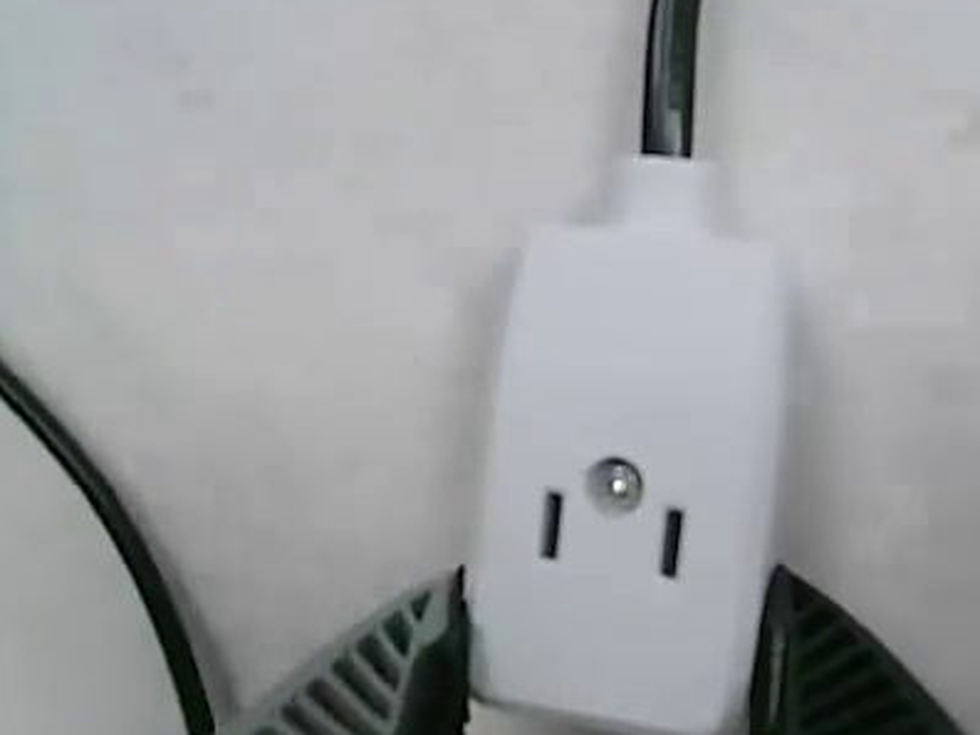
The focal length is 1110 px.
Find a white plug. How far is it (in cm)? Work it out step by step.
Location: (624, 565)
Endpoints: (600, 724), (677, 160)
Size in the image = sqrt((677 - 600)^2 + (724 - 160)^2) = 569 px
Actual size ≈ 5.4 cm
Depth = focal length * actual size / size in the image = 1110 * 5.4 / 569 = 10.5 cm
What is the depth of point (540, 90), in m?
0.123
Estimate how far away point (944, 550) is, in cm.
12.7
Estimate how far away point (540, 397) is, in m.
0.105
